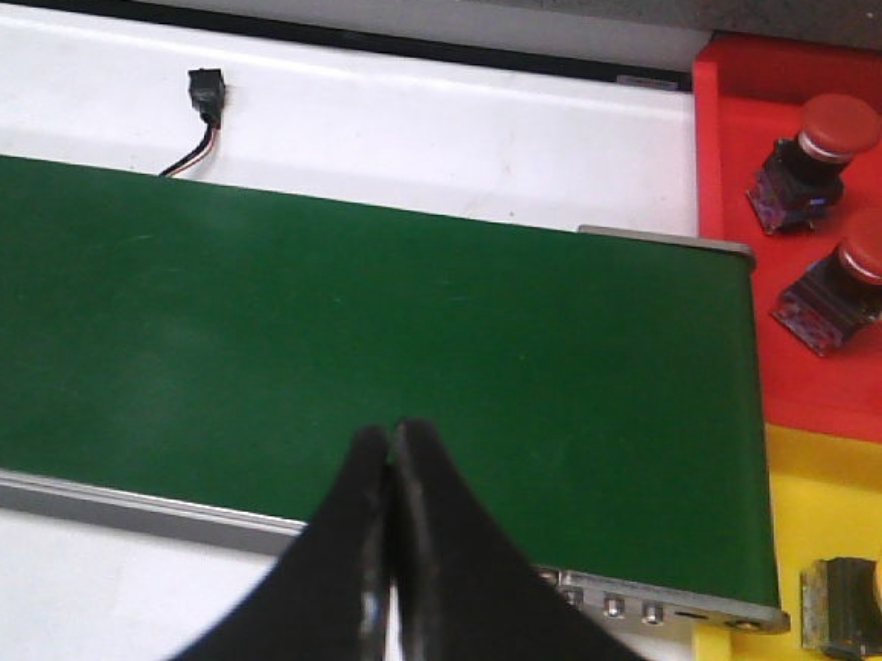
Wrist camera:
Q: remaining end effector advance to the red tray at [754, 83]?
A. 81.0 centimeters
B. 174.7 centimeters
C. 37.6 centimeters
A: C
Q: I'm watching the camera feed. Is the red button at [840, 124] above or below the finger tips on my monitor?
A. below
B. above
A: B
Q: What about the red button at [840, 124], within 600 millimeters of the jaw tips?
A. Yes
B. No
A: A
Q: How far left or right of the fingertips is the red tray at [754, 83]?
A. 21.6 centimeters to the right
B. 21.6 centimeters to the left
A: A
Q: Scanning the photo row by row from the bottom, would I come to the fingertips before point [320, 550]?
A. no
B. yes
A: A
